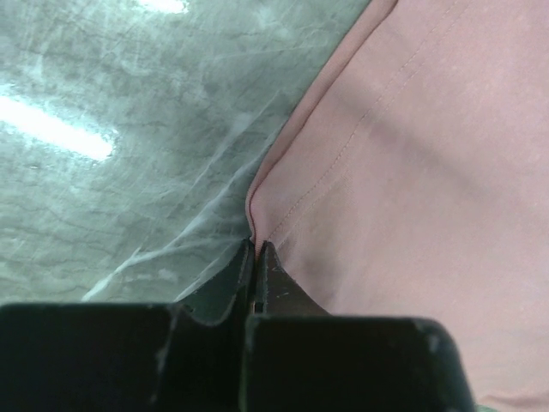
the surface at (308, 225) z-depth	16.0 cm.
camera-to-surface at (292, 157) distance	14.3 cm.
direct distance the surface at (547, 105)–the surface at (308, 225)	13.4 cm.
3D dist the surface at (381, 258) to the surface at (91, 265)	14.1 cm.
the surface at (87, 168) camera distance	12.2 cm.
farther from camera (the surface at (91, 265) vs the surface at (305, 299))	The surface at (91, 265).
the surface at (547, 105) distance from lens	16.5 cm.
